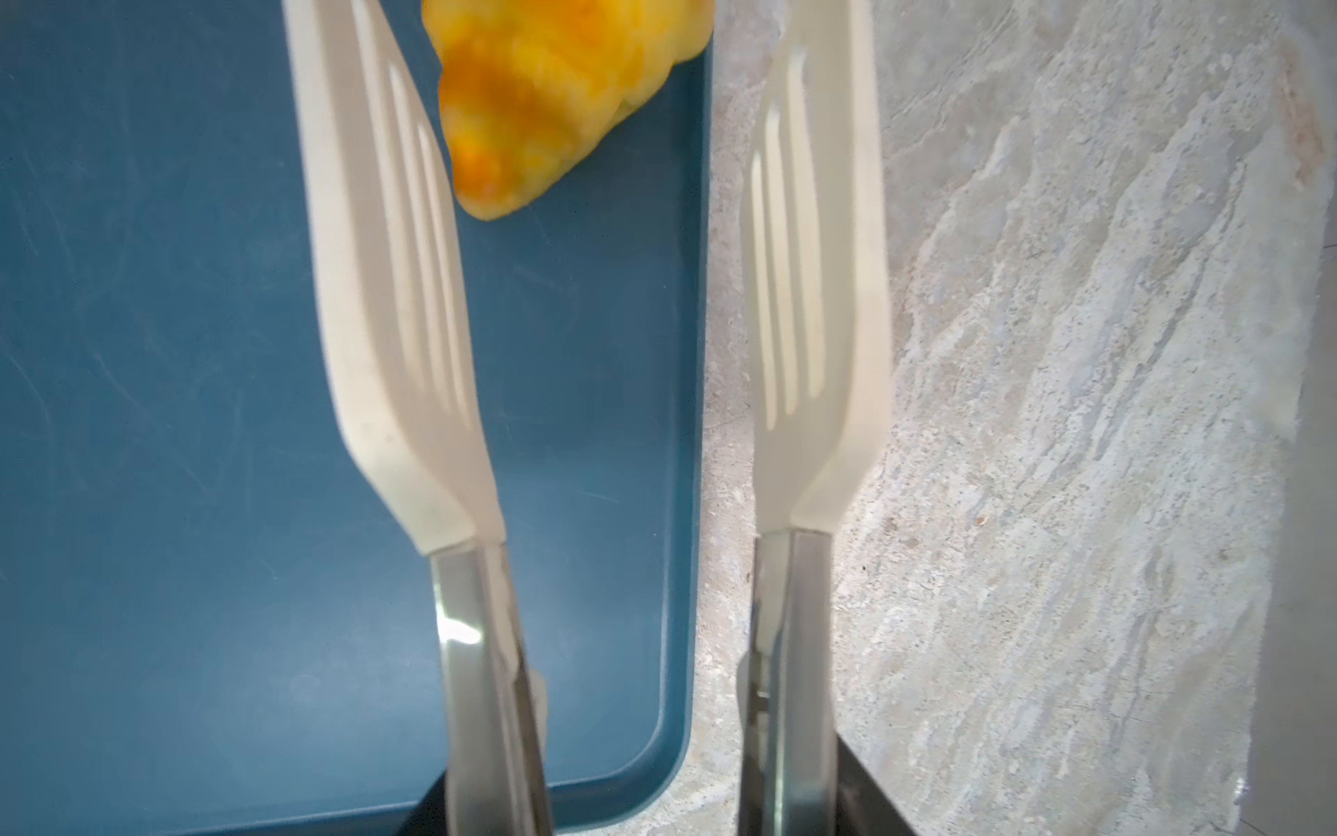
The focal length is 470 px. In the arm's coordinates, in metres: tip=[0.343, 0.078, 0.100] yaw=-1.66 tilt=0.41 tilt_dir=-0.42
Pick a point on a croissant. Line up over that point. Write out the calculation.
Croissant: at (558, 95)
Where the gripper would land: (608, 575)
Error right in the picture ≈ -0.014 m
Error up in the picture ≈ 0.131 m
Picture right, in the arm's axes = (cos(yaw), sin(yaw)) = (cos(-1.66), sin(-1.66)) = (-0.089, -0.996)
Picture up, in the arm's axes = (-sin(yaw), cos(yaw)) = (0.996, -0.089)
Move = error right × picture right + error up × picture up = -0.014 × (-0.089, -0.996) + 0.131 × (0.996, -0.089) = (0.132, 0.002) m
Target = tip + move = (0.343, 0.078) + (0.132, 0.002) = (0.475, 0.080) m
Distance to move = √(0.132² + 0.002²) = 0.132 m
Lined up already (within 0.02 m)? 0.132 ≥ 0.02, so no
